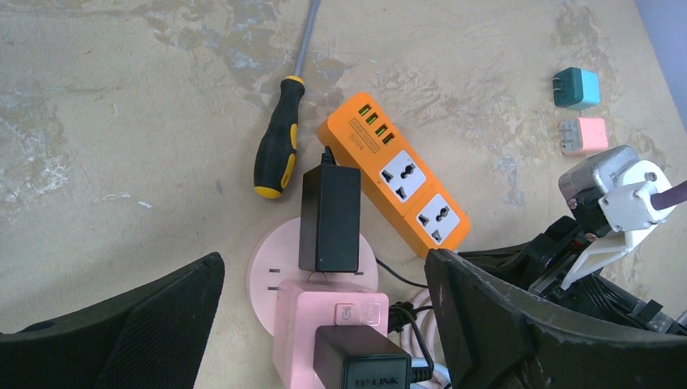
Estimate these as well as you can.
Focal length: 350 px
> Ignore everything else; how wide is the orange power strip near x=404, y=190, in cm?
5.5 cm
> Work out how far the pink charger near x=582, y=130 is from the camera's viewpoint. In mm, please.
387 mm
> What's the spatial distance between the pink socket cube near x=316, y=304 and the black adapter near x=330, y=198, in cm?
6.6 cm
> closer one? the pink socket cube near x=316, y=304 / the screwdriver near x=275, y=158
The pink socket cube
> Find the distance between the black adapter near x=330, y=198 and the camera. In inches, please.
8.9 in
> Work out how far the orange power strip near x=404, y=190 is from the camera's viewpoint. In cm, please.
29.4 cm
